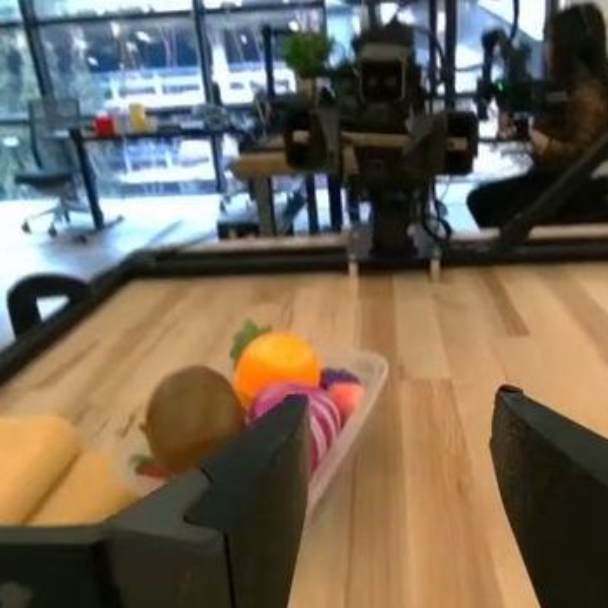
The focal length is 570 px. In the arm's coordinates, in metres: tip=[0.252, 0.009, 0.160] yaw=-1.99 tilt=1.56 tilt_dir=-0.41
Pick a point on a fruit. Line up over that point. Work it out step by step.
Fruit: pixel (278, 358)
Spot straight below the gripper: below the picture
Gap right in the picture ≈ -0.055 m
Gap up in the picture ≈ 0.214 m
Picture right, in the arm's axes = (cos(yaw), sin(yaw)) = (cos(-1.99), sin(-1.99)) = (-0.407, -0.913)
Picture up, in the arm's axes = (-sin(yaw), cos(yaw)) = (0.913, -0.407)
Move = gap right · picture right + gap up · picture up = -0.055 · (-0.407, -0.913) + 0.214 · (0.913, -0.407) = (0.218, -0.037) m
New position = tip + move = (0.252, 0.009) + (0.218, -0.037) = (0.470, -0.028) m
Length of the move = √(0.218² + (-0.037)²) = 0.221 m
Lined up to begin with (within 0.02 m)? 0.221 ≥ 0.02, so no
